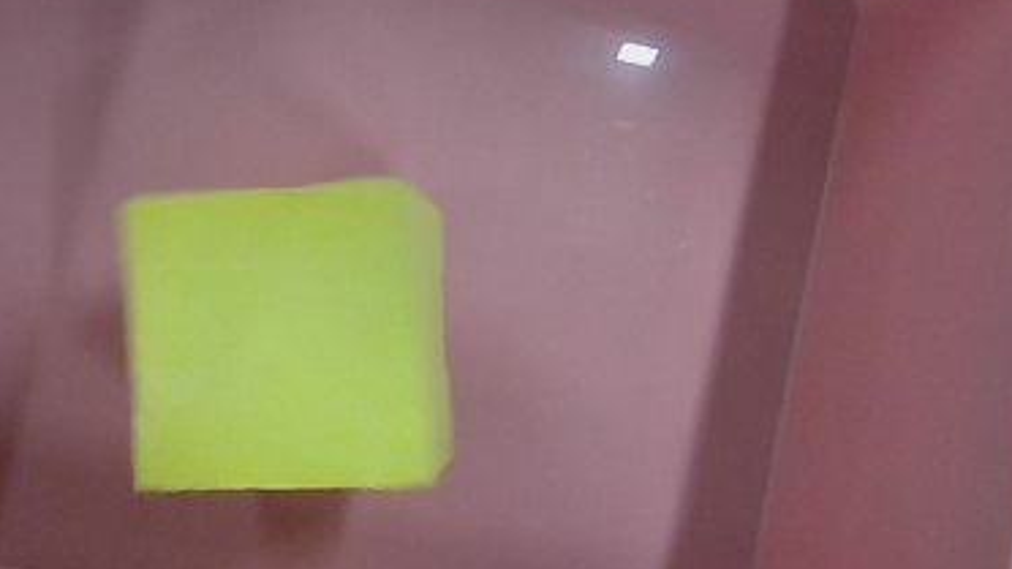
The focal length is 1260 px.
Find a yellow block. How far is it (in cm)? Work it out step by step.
Pixel: (287, 338)
Edge pixels: (278, 188), (294, 485)
Size in pixels = √((294 − 278)² + (485 − 188)²) = 297 px
True size ≈ 6.6 cm
Depth = focal length × true size ÷ size in pixels = 1260 × 6.6 ÷ 297 = 28.0 cm
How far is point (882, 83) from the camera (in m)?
0.39
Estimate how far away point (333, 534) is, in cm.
34.3
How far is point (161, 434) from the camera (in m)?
0.28
